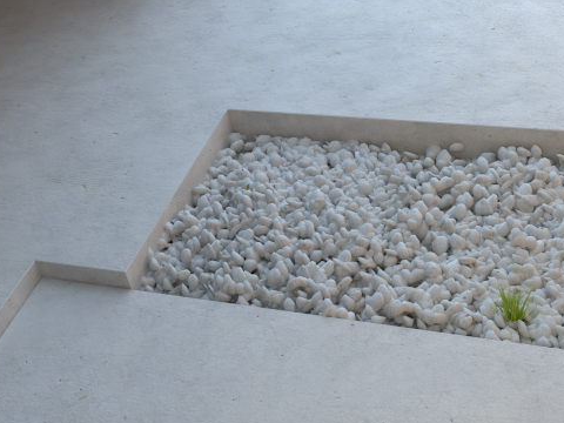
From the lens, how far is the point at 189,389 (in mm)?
2353

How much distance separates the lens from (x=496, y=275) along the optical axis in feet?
8.18

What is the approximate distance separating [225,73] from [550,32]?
0.98 meters

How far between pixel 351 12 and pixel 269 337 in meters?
1.36

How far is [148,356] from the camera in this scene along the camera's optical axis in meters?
2.46

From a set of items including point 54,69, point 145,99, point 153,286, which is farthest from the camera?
point 54,69

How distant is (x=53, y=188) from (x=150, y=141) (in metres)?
0.31

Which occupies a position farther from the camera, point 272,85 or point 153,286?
point 272,85

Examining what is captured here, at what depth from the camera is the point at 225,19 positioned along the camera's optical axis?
3.51 metres

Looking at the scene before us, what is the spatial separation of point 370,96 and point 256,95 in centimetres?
35

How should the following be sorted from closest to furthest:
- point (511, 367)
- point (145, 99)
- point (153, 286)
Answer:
point (511, 367), point (153, 286), point (145, 99)

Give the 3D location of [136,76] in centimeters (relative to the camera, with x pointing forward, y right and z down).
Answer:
(333, -46, -42)

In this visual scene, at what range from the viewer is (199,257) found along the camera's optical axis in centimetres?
275

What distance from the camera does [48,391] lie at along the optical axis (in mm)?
2424

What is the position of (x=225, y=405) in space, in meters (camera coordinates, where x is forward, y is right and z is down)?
(2.30, -0.13, 0.44)

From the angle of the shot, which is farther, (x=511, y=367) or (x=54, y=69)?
(x=54, y=69)

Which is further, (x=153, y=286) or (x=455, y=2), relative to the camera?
(x=455, y=2)

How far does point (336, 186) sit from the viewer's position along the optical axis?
9.43ft

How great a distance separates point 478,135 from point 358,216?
16.7 inches

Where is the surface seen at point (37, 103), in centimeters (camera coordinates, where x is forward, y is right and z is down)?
(331, -77, -34)

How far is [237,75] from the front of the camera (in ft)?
10.6

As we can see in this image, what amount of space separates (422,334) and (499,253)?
13.2 inches

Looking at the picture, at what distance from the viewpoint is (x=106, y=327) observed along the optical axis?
256cm
